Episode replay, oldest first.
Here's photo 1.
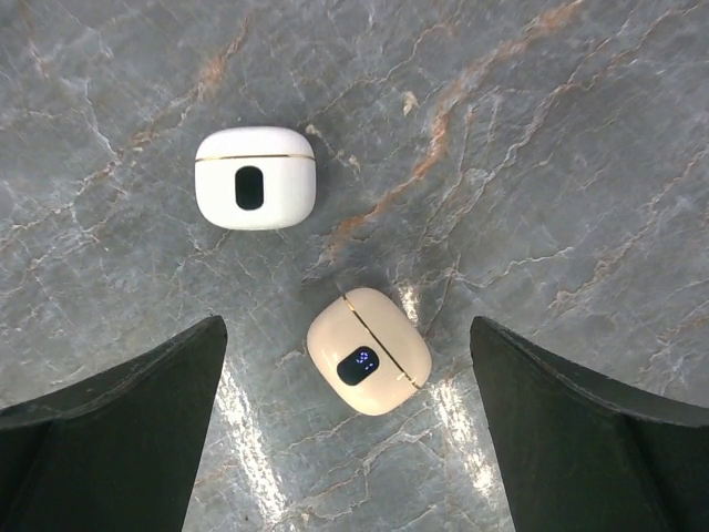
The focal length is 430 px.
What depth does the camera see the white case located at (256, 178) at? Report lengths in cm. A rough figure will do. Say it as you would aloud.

Eighteen centimetres.

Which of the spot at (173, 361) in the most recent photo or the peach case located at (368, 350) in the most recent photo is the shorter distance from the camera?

The spot at (173, 361) in the most recent photo.

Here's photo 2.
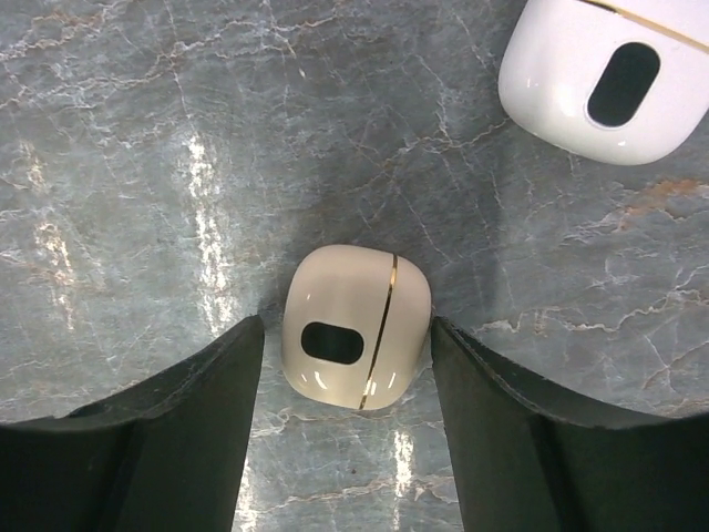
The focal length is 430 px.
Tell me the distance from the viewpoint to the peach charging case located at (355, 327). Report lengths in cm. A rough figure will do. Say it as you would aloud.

Thirteen centimetres.

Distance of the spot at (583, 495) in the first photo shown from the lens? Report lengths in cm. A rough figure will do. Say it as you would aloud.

Eight centimetres.

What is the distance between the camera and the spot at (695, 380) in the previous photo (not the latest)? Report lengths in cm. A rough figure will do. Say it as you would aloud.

Twenty centimetres.

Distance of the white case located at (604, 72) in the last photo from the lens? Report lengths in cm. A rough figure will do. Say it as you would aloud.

Ten centimetres.

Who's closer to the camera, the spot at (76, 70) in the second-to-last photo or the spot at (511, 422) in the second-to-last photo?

The spot at (511, 422) in the second-to-last photo.

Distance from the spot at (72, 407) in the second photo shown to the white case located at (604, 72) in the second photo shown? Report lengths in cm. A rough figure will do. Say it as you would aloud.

Twenty-one centimetres.

